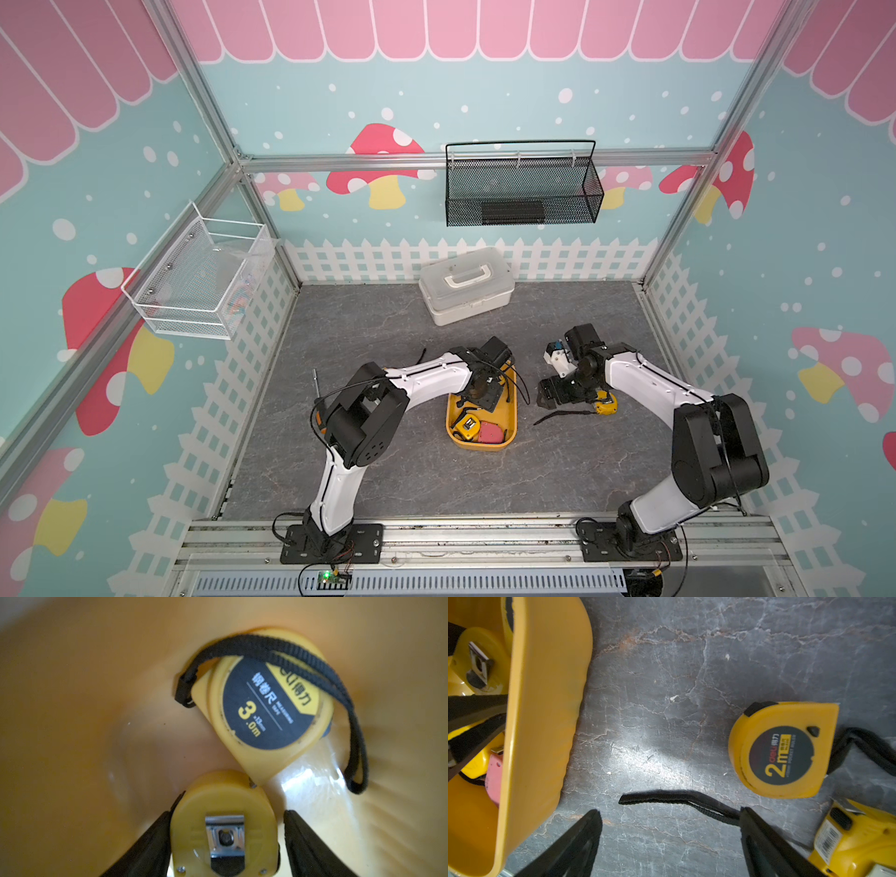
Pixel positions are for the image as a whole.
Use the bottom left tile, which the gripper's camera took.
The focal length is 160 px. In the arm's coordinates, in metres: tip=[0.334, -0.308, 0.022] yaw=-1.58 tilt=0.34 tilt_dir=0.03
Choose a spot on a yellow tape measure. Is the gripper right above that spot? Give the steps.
Yellow tape measure: at (224, 824)
Spot straight below the gripper: (226, 821)
Offset right in the image ≈ 0.000 m
Offset up in the image ≈ 0.009 m
Image right, in the arm's axes = (cos(yaw), sin(yaw)) = (cos(-1.58), sin(-1.58)) = (-0.009, -1.000)
Image up, in the arm's axes = (-sin(yaw), cos(yaw)) = (1.000, -0.009)
Move = offset right × image right + offset up × image up = 0.000 × (-0.009, -1.000) + 0.009 × (1.000, -0.009) = (0.009, 0.000) m
Target = tip + move = (0.334, -0.308) + (0.009, 0.000) = (0.343, -0.308) m
Length of the move = √(0.009² + 0.000²) = 0.009 m
Lined up (within 0.02 m)? 0.009 < 0.02, so yes
